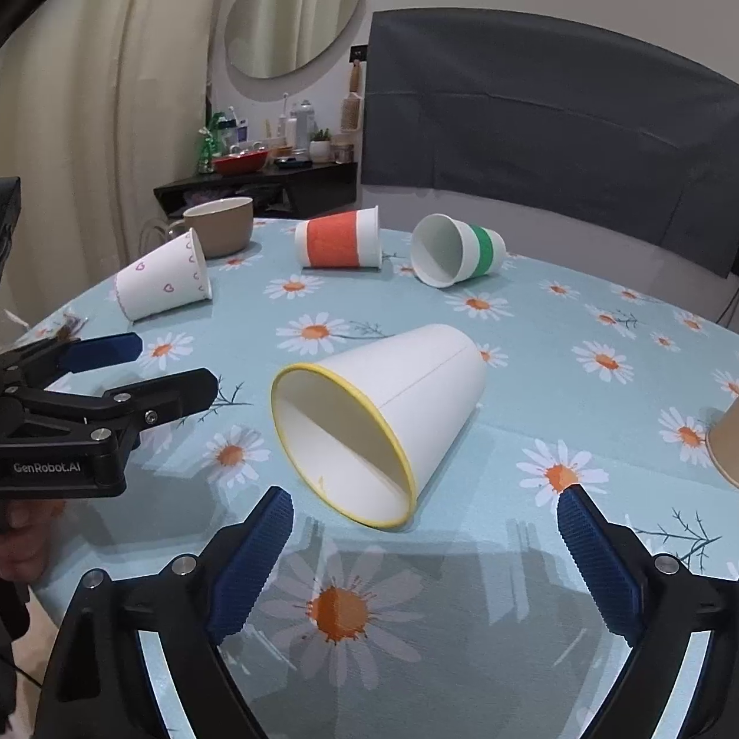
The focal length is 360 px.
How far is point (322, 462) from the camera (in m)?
0.169
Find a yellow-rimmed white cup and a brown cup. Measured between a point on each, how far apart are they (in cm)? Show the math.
Yellow-rimmed white cup: pixel (350, 448), depth ≈ 17.6 cm
Brown cup: pixel (223, 224), depth ≈ 37.0 cm
Gap in the image plane ≈ 31.8 cm
Depth gap = 37.0 - 17.6 = 19.4 cm
Straight-line distance = √(gap in the image plane² + depth gap²) = √(31.8² + 19.4²) = 37.3 cm
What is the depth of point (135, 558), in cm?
11.8
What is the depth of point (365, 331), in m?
0.281
